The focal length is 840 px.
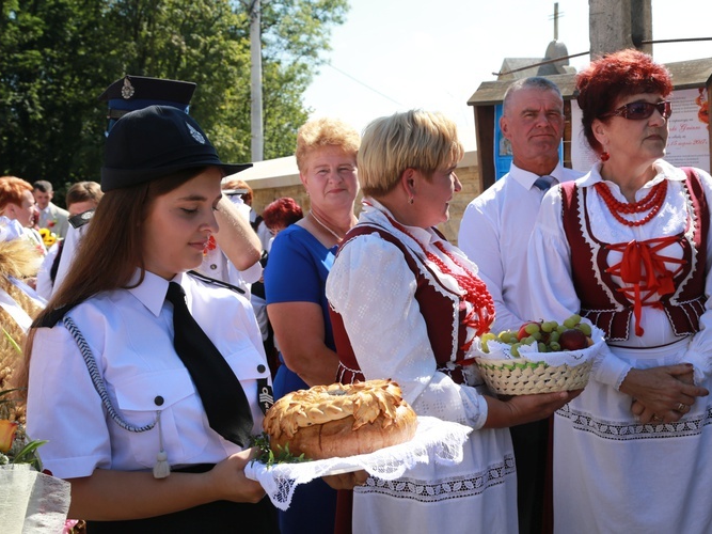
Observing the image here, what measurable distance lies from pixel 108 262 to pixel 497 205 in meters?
2.22

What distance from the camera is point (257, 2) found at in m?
20.1

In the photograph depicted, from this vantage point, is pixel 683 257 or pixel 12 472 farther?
pixel 683 257

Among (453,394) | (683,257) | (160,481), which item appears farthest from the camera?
(683,257)

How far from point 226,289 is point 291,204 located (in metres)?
4.89

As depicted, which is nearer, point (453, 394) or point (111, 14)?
point (453, 394)

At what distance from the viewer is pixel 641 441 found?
3.07 m

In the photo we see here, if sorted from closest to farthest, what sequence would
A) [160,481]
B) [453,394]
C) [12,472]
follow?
[12,472], [160,481], [453,394]

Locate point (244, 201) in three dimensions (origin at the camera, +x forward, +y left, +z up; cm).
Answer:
(788, 104, 61)

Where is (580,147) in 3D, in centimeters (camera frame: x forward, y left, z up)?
(448, -119, 63)

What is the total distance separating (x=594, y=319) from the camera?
10.4 ft

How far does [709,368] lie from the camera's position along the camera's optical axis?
2.99 meters

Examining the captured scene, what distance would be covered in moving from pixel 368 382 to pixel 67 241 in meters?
2.56

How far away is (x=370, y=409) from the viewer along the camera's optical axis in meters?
1.88

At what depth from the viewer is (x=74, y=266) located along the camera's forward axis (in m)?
1.97

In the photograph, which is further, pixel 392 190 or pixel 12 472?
pixel 392 190

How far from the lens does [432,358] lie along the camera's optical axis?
2.40m

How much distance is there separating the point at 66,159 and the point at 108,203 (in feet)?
76.7

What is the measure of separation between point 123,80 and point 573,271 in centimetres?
197

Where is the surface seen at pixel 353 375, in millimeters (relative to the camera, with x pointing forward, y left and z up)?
(2572, 6, -331)

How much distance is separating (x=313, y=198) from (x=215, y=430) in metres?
1.72

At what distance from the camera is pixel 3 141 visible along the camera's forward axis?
911 inches

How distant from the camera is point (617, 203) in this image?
3.17 m
